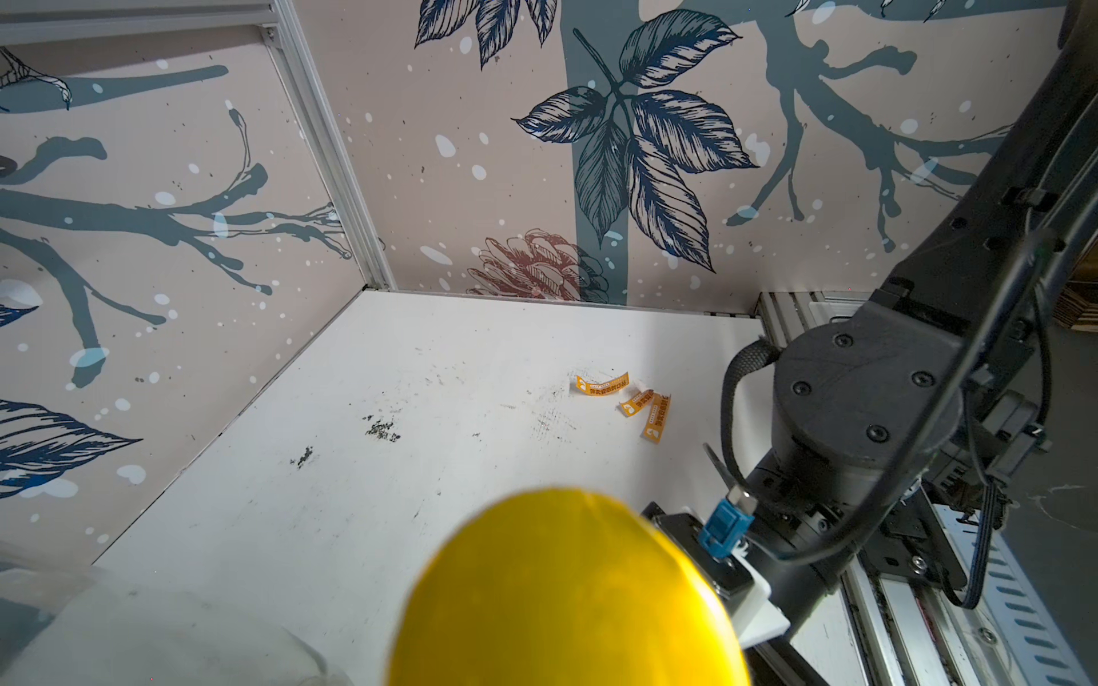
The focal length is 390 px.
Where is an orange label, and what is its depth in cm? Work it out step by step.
Pixel: (596, 389)
Endpoints: (576, 387), (628, 383)
Size in the image = sqrt((628 - 576)^2 + (387 - 383)^2) = 52 px
Actual size: about 6.8 cm
Depth = focal length * actual size / size in the image = 390 * 6.8 / 52 = 51.0 cm
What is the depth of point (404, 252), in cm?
76.3
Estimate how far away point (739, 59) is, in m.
0.447
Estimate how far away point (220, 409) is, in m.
0.541
